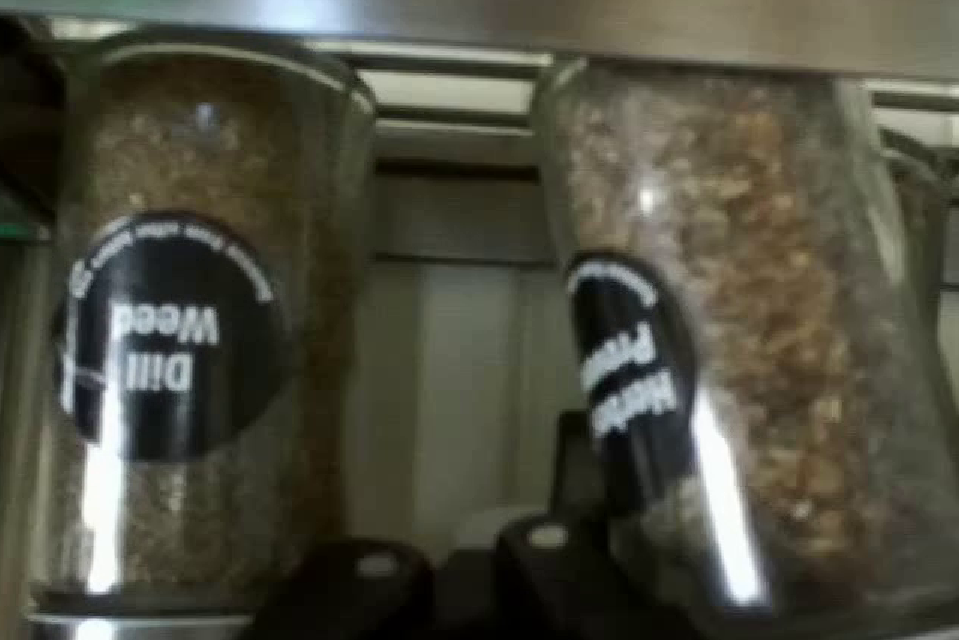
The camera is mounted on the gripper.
After the wrist spins the camera 180 degrees about its viewing axis, where does the Dill Weed jar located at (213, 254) appear, left or right?
A. left B. right
B

Which way should the Dill Weed jar slide to get farther from the centre of the photo, left or right?
A. left B. right
A

